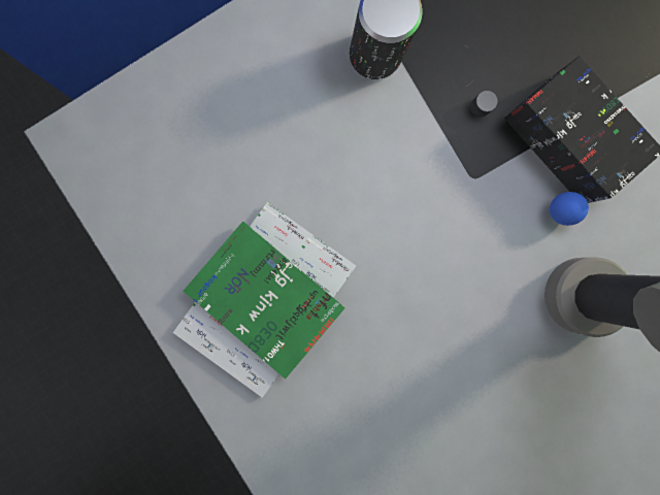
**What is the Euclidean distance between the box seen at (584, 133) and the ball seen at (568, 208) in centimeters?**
Straight line: 9.5 centimeters.

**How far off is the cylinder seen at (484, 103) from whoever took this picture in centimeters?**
About 59.8 centimeters.

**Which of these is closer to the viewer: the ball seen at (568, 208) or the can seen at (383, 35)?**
I'd say the can.

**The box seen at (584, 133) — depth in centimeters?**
The camera is 56.5 centimeters from the box seen at (584, 133).

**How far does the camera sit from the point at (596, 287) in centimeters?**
Its depth is about 54.8 centimeters.

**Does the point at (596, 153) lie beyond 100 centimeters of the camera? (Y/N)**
N

